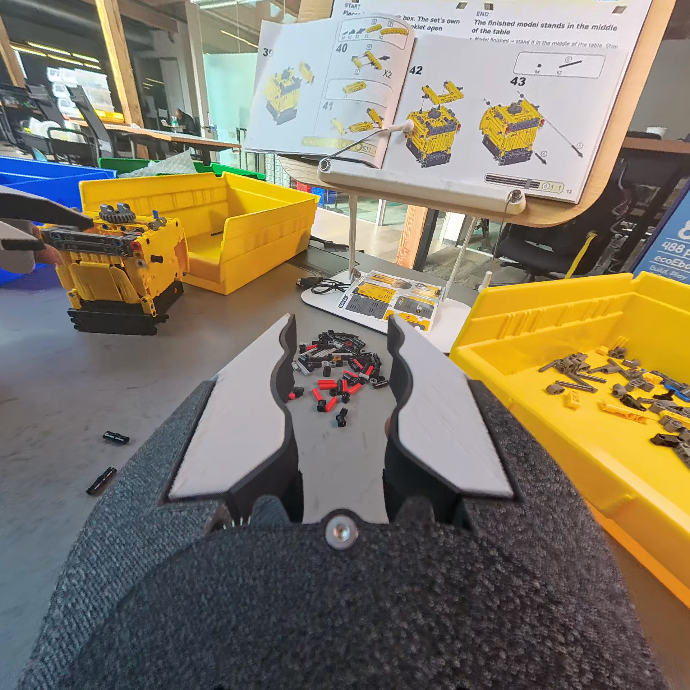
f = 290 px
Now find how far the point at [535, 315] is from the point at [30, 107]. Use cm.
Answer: Approx. 580.2 centimeters
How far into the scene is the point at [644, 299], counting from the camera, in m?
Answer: Approx. 0.344 meters
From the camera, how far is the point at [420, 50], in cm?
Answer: Approx. 28.3 centimeters
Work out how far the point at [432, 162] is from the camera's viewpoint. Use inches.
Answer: Approx. 11.4 inches
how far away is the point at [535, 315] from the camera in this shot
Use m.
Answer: Approx. 0.280 meters
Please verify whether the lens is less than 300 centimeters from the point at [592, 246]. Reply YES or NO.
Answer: YES
